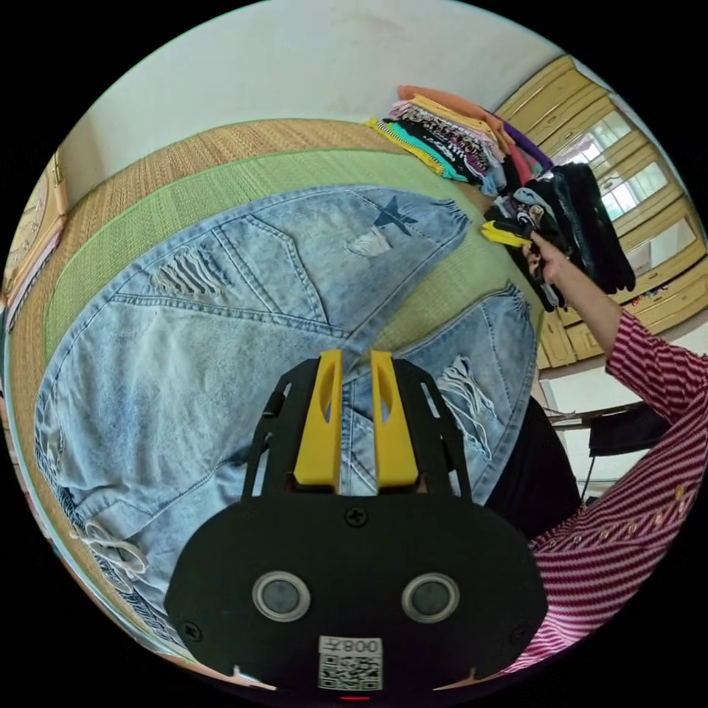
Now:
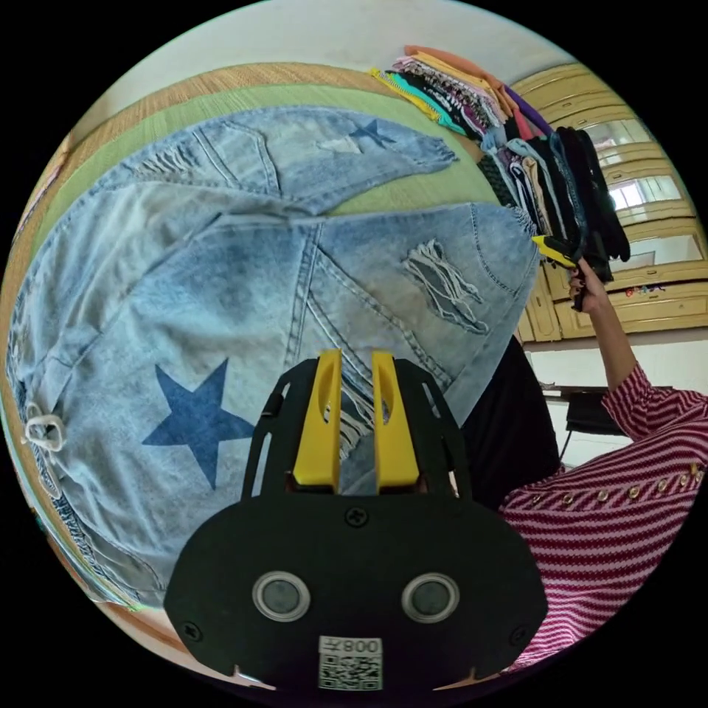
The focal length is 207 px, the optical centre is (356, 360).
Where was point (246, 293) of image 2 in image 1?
hidden
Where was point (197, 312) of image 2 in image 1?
hidden
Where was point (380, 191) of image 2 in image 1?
[415, 298]
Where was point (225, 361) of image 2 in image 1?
hidden
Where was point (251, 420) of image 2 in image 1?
hidden
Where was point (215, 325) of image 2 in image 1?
hidden
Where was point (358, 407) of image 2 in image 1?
hidden
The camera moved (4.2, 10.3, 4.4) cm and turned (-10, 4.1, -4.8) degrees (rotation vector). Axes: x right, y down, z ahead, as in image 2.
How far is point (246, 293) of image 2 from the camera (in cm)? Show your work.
Match in image 1: hidden, so can't triangulate
Depth ≈ 15.8 cm
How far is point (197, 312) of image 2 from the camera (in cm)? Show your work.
Match in image 1: hidden, so can't triangulate
Depth ≈ 13.6 cm
